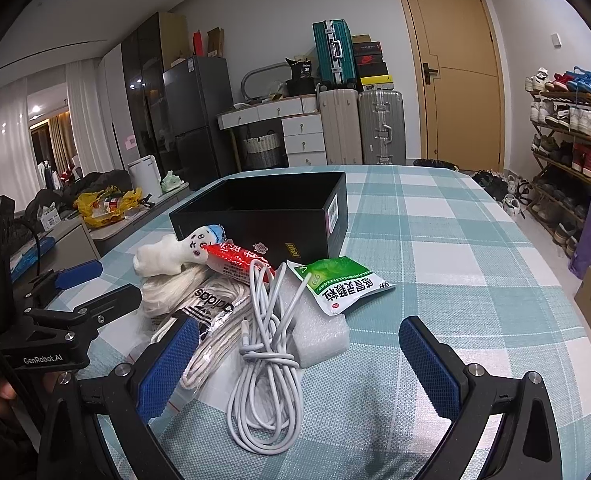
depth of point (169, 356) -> ~7.5 cm.
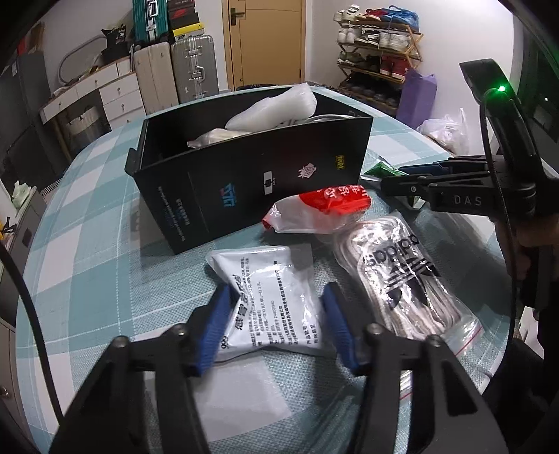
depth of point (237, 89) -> ~106.9 cm.
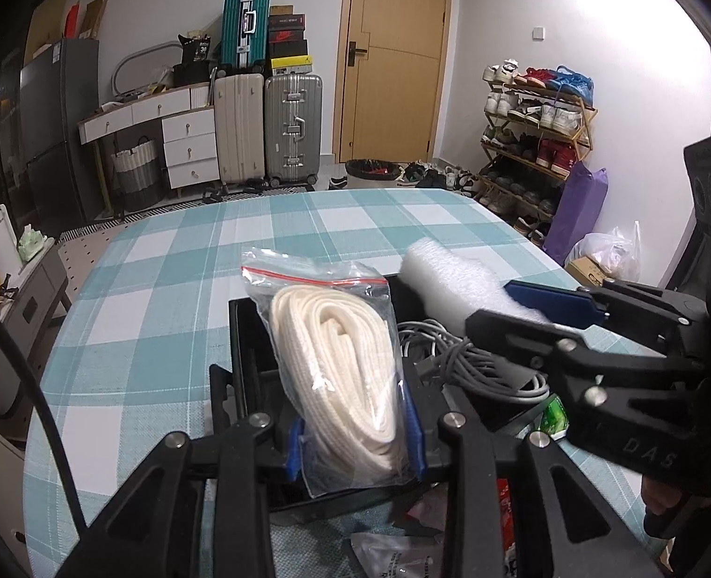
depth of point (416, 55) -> ~175.2 cm.
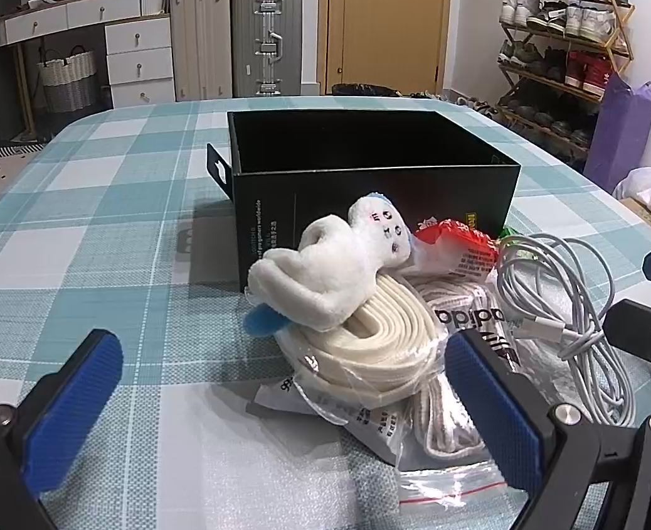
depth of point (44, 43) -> ~151.3 cm.
